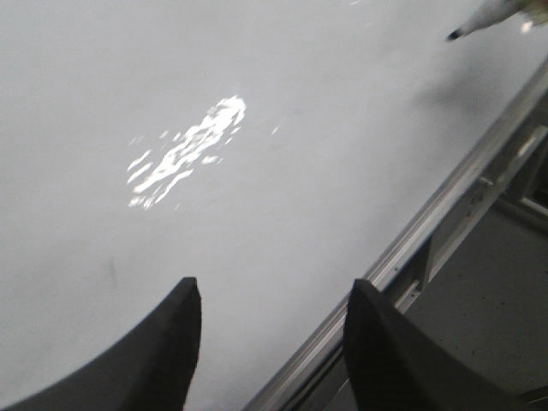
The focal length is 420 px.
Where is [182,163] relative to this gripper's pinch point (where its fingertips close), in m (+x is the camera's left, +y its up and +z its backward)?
(0.054, 0.048, -0.133)

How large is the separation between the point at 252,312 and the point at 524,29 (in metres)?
0.323

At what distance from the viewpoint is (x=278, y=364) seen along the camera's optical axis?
28.4cm

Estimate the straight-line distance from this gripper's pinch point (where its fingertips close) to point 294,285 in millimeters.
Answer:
172

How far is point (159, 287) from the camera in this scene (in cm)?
24.8

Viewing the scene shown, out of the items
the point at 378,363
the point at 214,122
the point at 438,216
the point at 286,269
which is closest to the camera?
the point at 378,363

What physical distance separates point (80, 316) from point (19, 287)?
3.4cm

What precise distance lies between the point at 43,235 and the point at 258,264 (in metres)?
0.123

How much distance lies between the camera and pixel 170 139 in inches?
9.67

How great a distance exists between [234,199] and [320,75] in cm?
10.2

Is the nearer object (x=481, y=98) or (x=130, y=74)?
(x=130, y=74)

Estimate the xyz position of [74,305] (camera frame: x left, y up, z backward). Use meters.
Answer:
(0.108, -0.063, -0.230)

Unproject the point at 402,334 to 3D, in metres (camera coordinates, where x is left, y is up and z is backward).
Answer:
(-0.025, -0.029, -0.084)

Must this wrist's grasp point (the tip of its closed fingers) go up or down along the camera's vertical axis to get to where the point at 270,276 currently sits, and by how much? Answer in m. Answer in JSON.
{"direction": "down", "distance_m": 0.025}

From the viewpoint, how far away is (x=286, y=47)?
272 millimetres

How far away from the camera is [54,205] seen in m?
0.224

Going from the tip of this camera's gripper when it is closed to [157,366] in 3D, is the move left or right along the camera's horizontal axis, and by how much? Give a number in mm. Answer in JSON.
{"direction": "left", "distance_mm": 20}

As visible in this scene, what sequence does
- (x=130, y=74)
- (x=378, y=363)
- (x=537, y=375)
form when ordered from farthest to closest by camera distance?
(x=537, y=375) > (x=130, y=74) > (x=378, y=363)

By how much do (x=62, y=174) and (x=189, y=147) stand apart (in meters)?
0.069

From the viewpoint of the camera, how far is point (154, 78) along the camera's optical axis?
0.785ft

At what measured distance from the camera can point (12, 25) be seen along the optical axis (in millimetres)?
210

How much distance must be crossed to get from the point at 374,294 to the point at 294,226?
0.180m

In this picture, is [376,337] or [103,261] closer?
[376,337]

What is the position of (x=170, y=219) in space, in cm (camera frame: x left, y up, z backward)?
(6.1, -1.8, -24.9)

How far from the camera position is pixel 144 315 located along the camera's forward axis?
0.245 m

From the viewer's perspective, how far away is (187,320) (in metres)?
0.096

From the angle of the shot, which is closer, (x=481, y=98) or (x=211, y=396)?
(x=211, y=396)
